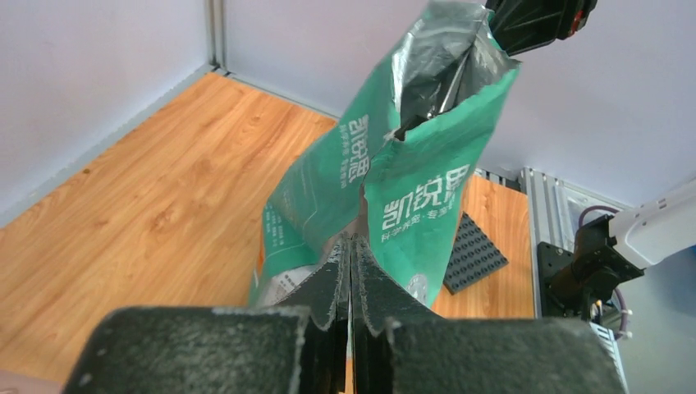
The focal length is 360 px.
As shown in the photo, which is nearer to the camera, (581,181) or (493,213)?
(493,213)

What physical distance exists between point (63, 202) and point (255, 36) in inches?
19.04

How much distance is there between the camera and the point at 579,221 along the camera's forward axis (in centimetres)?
68.5

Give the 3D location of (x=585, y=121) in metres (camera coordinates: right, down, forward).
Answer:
(0.447, -0.152, 0.679)

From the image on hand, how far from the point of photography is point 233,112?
2.217ft

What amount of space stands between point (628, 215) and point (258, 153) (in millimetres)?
557

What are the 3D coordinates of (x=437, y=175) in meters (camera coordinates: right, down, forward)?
(0.044, -0.013, 0.190)

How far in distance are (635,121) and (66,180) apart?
3.125 feet

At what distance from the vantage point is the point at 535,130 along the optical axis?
72.0cm

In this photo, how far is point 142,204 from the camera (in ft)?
1.640

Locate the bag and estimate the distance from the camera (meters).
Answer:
[410, 205], 0.192 meters

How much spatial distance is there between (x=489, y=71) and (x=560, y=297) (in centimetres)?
45.7

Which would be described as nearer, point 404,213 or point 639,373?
point 404,213

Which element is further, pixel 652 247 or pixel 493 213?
pixel 493 213

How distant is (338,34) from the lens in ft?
2.295

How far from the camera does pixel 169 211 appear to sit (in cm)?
50.4

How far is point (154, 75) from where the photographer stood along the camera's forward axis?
641 mm

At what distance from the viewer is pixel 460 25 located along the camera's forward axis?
0.236 metres
